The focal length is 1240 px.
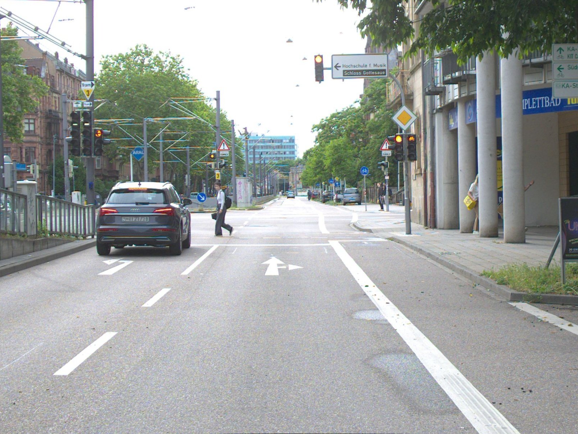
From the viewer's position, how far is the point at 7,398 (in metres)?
8.92

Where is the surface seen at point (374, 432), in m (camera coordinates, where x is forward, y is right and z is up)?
(7.73, 0.53, -1.34)

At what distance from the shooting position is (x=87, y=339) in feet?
40.7

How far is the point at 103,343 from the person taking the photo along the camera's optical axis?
12.0m

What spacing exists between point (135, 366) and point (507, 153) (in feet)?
76.7

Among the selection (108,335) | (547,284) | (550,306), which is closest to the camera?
(108,335)

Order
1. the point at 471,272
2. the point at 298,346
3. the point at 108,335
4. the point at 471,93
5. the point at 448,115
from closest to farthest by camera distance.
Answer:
the point at 298,346 < the point at 108,335 < the point at 471,272 < the point at 471,93 < the point at 448,115

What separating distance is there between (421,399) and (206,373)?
2.11m

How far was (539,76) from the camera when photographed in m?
31.6

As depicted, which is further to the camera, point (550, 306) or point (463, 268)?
point (463, 268)

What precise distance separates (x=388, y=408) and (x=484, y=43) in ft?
37.1

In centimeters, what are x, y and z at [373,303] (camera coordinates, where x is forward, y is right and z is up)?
(1644, 112, -114)

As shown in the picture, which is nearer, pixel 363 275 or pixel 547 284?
pixel 547 284

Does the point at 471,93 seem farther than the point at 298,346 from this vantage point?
Yes

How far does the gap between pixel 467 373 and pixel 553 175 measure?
30960 mm

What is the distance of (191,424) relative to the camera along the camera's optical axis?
7961mm

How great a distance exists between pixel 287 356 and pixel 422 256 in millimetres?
14985

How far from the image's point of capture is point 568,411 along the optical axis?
27.3ft

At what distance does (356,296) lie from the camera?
17.5 meters

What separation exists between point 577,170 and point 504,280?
70.0 ft

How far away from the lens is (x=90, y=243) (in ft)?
95.9

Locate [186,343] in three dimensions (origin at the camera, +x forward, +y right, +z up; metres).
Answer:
(12.09, -1.00, -1.22)

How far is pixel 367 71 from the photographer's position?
37782mm
